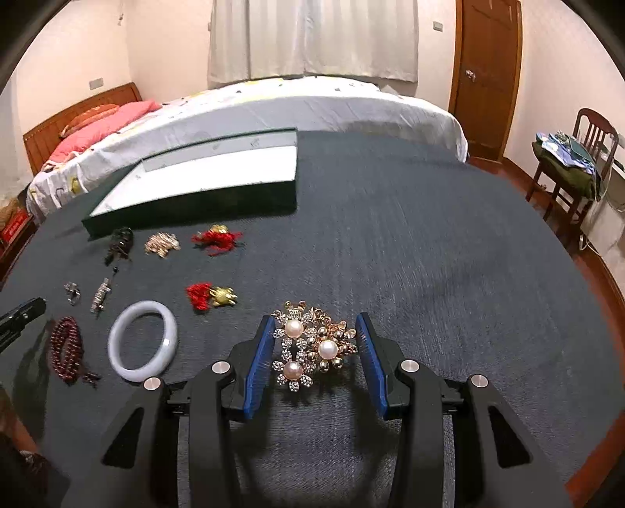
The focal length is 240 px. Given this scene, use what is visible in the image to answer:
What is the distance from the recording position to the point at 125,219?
0.753 feet

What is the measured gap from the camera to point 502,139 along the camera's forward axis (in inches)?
65.00

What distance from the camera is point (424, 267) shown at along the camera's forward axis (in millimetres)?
189

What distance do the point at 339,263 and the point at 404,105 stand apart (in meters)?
0.523

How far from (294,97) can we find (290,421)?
61.4 cm

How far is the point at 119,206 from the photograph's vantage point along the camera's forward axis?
293mm

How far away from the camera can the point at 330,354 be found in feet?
0.354

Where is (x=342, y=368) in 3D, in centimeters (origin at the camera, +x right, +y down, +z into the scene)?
(1.6, 6.4, 13.5)

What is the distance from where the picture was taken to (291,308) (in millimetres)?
127

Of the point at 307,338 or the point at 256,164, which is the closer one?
the point at 307,338

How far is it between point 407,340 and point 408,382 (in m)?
0.085

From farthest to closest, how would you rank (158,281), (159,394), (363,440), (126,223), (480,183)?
(480,183) → (126,223) → (158,281) → (363,440) → (159,394)

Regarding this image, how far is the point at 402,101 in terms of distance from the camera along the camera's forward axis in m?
0.497

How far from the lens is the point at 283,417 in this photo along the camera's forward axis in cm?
11.4

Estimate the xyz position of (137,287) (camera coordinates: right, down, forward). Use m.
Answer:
(-0.169, 0.024, 0.181)

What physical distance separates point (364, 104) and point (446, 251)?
46.6cm

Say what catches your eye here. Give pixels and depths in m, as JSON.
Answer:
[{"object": "three-pearl cluster brooch", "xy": [312, 345], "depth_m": 0.112}]

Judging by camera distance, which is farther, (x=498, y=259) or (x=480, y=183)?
(x=480, y=183)
